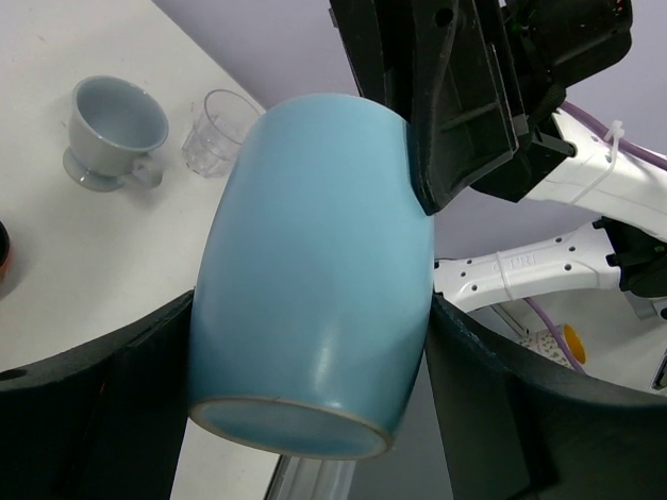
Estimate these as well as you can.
- the spot at (631, 93) distance to camera: 22.8 in
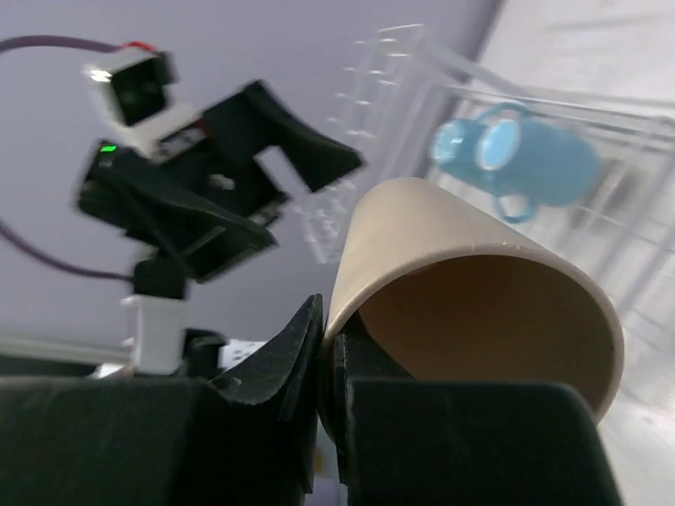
- the spot at (471, 268) distance to camera: 7.4 in
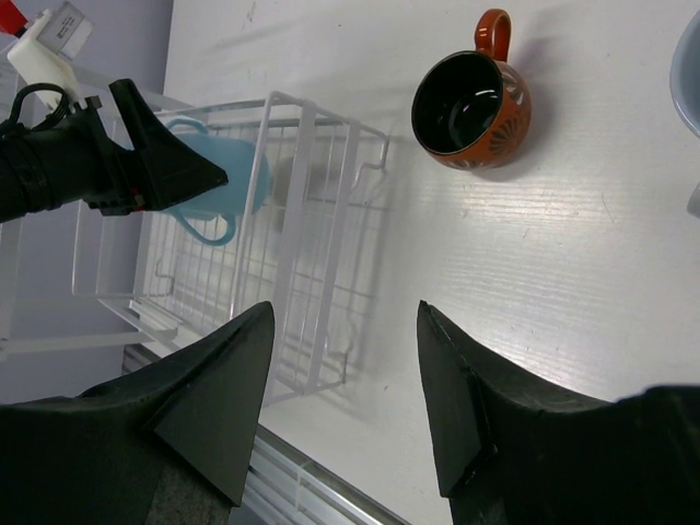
- the spot at (482, 391) distance to camera: 2.9 in
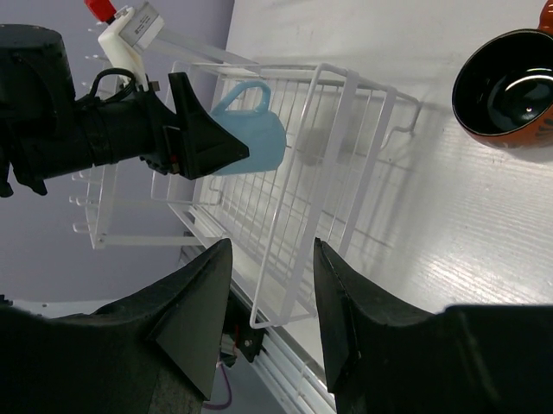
- the spot at (293, 281) distance to camera: 13.4 in
